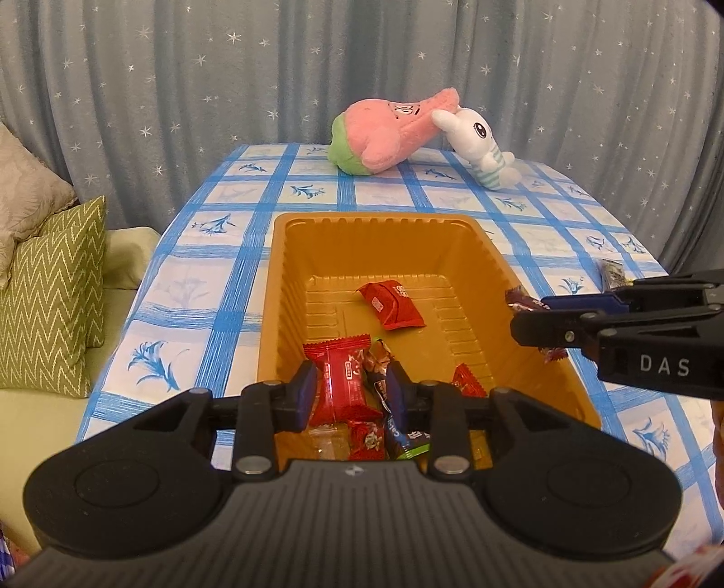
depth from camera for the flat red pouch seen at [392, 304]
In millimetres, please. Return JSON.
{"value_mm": 307}

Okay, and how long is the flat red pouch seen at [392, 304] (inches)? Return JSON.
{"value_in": 2.1}

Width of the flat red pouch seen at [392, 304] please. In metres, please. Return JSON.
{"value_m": 0.036}

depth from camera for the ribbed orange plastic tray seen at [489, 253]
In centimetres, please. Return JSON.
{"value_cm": 31.1}

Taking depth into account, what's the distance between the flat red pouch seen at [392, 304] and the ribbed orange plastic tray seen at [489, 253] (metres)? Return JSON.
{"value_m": 0.109}

